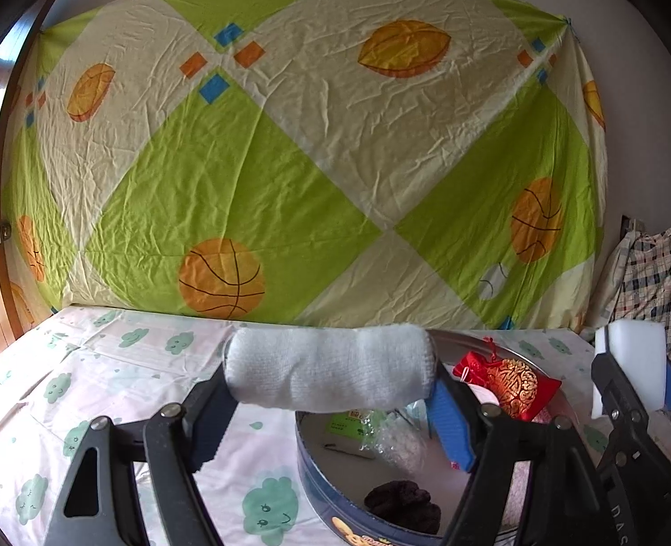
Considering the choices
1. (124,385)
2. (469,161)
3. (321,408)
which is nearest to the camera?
(321,408)

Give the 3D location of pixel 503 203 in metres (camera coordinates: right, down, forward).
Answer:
(0.284, -0.121, 0.390)

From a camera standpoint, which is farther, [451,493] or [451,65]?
[451,65]

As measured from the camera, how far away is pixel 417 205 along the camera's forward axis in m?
0.373

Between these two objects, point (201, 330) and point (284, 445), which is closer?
point (284, 445)

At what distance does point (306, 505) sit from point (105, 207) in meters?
0.506

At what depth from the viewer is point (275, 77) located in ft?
0.984

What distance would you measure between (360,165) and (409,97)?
0.129 metres

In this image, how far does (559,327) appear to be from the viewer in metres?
0.446

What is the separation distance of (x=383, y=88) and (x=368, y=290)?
308 mm

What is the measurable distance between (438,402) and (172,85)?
1.579 feet

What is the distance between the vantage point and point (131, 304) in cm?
41.1

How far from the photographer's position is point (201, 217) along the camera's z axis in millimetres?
355

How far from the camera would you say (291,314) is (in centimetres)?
44.0

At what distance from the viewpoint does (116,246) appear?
358 mm

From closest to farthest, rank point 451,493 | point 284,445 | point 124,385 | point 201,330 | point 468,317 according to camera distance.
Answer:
point 451,493, point 284,445, point 124,385, point 201,330, point 468,317

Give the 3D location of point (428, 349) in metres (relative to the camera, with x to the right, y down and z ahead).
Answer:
(0.035, 0.028, 0.095)

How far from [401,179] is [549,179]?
30.0 centimetres

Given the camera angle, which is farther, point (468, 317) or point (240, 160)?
point (468, 317)

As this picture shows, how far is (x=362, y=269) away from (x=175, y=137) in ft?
1.149

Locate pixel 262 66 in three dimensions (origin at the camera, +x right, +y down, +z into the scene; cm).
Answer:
(-10.0, -29.1, 29.3)

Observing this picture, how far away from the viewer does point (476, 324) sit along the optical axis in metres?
0.452

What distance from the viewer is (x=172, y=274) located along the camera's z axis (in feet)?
1.254
